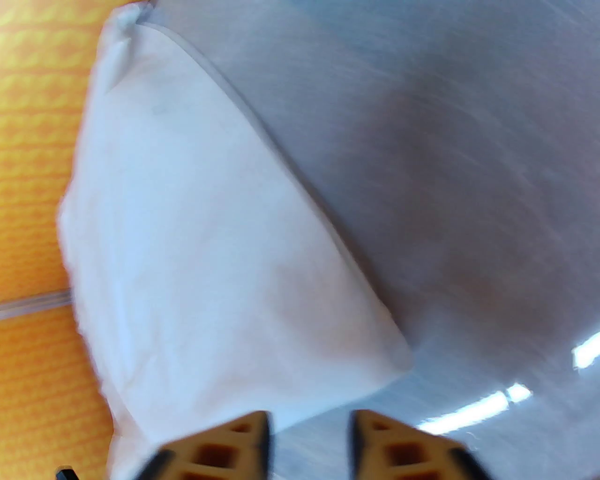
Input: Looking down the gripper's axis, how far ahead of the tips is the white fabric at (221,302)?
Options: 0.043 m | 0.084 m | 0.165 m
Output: 0.084 m
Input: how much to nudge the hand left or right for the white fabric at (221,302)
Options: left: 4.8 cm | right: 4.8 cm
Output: left: 4.8 cm
